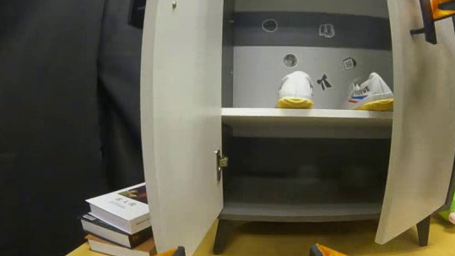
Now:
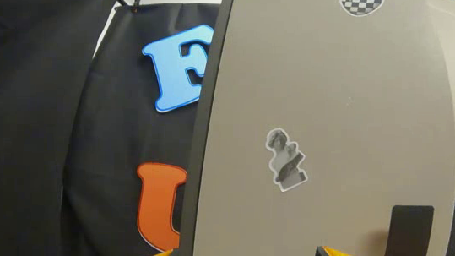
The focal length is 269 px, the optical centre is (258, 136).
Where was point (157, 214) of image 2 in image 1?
hidden
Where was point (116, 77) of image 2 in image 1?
out of view
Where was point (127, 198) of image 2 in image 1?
hidden
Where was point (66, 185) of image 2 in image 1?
[98, 71]
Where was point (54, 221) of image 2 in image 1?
[90, 101]
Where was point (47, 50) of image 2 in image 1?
out of view
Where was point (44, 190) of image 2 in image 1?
[81, 76]
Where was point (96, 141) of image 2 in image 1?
[120, 32]
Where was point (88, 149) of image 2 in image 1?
[114, 39]
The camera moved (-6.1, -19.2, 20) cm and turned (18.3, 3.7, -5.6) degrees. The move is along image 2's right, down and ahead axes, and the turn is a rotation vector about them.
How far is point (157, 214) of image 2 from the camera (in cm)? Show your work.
Match in image 1: hidden, so can't triangulate
Depth by eye ≈ 56.7 cm
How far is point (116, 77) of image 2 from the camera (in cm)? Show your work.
Match in image 1: out of view, so can't triangulate
Depth by eye ≈ 63.1 cm
